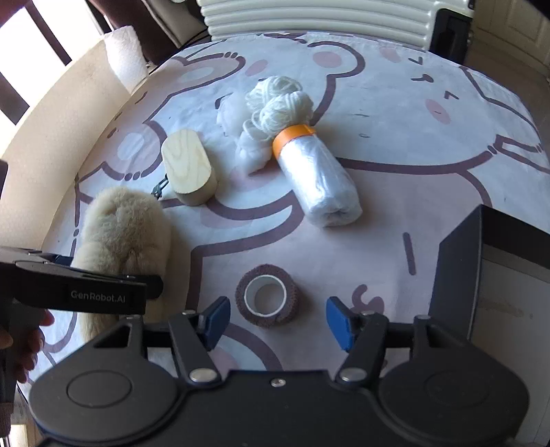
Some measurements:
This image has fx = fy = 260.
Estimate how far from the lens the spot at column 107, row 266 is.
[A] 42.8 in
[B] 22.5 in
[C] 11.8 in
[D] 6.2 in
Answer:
[D] 6.2 in
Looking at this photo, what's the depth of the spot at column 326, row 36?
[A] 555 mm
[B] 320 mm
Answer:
[B] 320 mm
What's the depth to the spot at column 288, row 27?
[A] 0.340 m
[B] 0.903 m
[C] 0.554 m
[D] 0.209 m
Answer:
[A] 0.340 m
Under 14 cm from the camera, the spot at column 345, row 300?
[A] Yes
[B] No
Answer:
[B] No
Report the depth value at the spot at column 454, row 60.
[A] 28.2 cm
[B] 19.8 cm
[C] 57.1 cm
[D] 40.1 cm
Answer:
[A] 28.2 cm
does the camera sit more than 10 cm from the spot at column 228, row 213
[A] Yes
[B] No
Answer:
[A] Yes
